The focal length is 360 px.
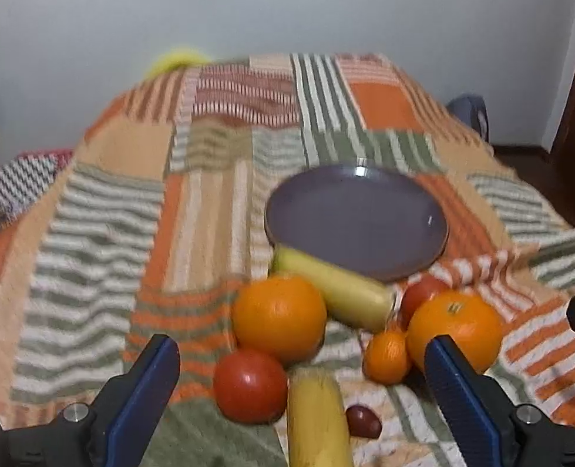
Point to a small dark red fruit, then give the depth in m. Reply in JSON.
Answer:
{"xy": [363, 420], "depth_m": 0.197}

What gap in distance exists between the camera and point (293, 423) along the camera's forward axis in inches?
7.36

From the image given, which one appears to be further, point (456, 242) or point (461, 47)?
point (461, 47)

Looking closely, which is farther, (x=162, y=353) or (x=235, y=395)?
(x=235, y=395)

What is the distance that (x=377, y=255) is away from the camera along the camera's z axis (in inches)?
13.46

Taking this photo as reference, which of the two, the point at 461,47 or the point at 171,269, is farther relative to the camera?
the point at 461,47

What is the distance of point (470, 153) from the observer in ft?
1.84

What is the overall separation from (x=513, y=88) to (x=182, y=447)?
2.15 meters

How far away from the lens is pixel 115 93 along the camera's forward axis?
4.048ft

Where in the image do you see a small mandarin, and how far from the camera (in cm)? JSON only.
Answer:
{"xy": [387, 356], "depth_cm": 22.6}

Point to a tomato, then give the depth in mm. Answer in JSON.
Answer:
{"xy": [249, 385], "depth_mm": 202}

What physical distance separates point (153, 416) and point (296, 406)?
0.440 ft

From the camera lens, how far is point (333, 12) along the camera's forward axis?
1.23 metres

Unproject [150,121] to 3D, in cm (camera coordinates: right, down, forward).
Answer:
(-21.0, -17.1, 50.4)

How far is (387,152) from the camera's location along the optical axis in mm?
519

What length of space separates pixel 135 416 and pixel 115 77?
4.735ft

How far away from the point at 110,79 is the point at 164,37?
0.879ft

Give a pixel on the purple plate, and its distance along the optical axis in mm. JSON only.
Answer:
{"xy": [355, 222], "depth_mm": 384}

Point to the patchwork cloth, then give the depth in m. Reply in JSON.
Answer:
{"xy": [96, 240], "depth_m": 0.337}

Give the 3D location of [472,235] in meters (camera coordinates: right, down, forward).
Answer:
(0.205, 0.001, 0.365)

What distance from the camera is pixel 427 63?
4.723 feet

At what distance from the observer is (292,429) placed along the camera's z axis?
0.606 ft
